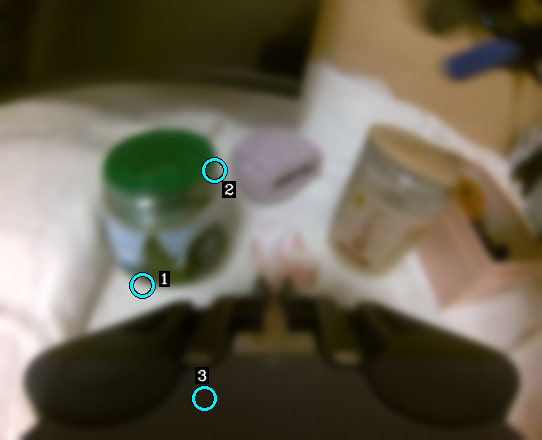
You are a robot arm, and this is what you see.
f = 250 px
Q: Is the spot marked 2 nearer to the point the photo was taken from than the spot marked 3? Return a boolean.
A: false
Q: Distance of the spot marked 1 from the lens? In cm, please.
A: 14.7 centimetres
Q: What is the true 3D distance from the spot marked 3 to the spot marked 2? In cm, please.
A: 10.7 centimetres
